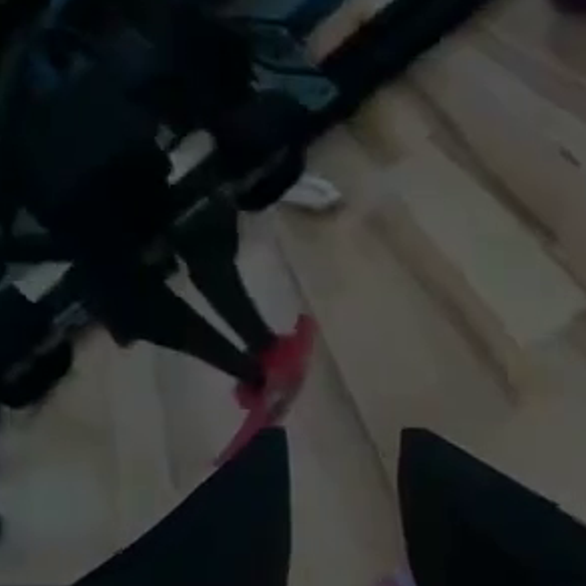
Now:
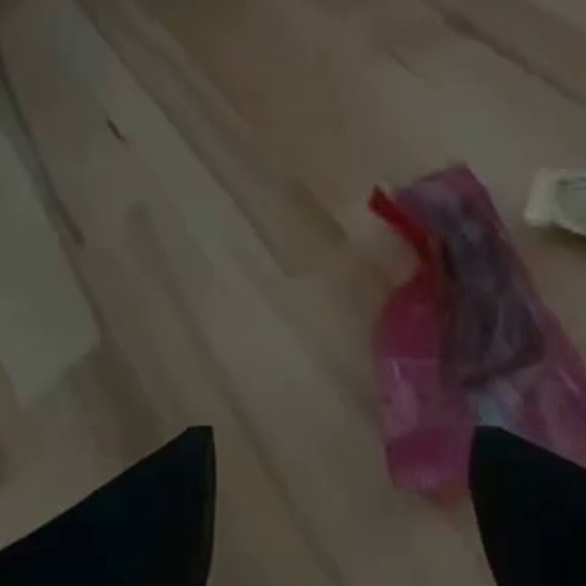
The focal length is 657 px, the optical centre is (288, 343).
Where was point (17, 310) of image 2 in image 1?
[505, 287]
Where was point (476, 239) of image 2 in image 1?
out of view
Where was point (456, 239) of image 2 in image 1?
out of view
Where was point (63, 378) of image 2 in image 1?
[561, 331]
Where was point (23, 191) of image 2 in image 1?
[490, 206]
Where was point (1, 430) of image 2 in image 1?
[509, 369]
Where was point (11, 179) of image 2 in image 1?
[476, 199]
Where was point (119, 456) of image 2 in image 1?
out of view
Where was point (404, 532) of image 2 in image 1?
out of view
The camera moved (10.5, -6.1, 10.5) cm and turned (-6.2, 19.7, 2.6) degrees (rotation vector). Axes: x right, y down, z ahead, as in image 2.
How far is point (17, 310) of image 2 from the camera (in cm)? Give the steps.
Same point in image 1: (505, 287)
Lens distortion: small
With the camera's turn undone = (505, 287) rotated by (6.2, -19.7, -2.6) degrees = (269, 214)
Parallax in x = 269 - 17 = 252 px
Pixels from centre = 269 - 288 = -19 px
Depth = (focal length * move right - pixels from centre * move ahead) / parallax = (657 * 10.5 - (-19) * 10.5) / 252 = (6898.5 - (-199.5)) / 252 = 7098 / 252 = 28.2 cm
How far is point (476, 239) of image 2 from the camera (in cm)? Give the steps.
Same point in image 1: out of view, so can't triangulate
Depth ~ 20.7 cm
